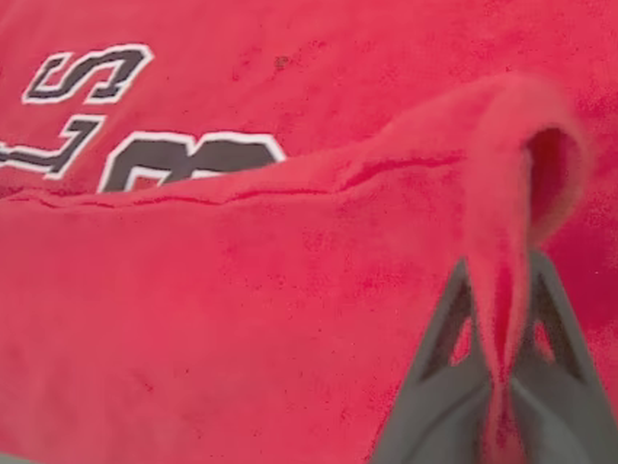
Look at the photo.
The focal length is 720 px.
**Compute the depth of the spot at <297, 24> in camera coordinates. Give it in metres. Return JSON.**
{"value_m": 0.240}

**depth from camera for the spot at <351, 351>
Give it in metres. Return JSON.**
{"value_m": 0.171}

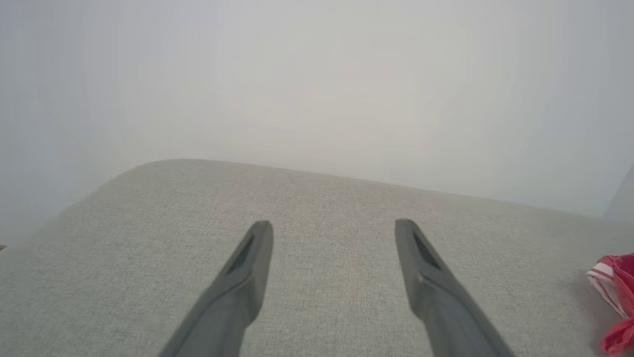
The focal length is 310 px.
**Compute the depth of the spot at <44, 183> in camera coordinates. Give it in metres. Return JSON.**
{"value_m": 0.777}

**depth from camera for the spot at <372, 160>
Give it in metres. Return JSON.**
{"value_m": 0.699}

